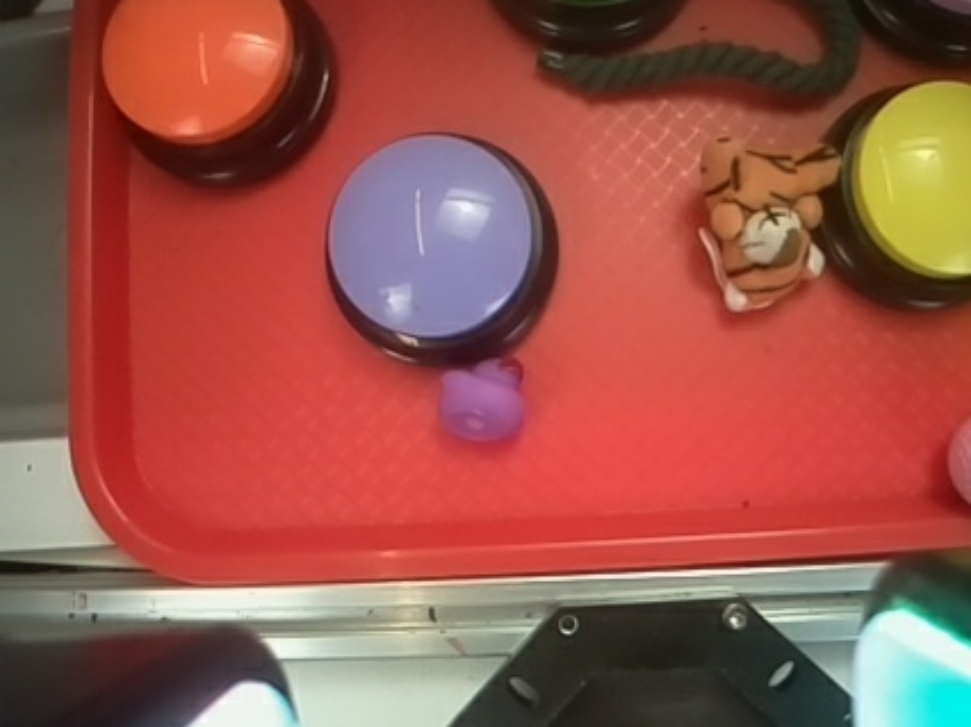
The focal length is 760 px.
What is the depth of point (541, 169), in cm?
29.4
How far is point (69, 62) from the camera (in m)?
0.291
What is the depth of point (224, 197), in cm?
28.9
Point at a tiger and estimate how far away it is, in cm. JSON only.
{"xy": [766, 210], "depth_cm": 26.7}
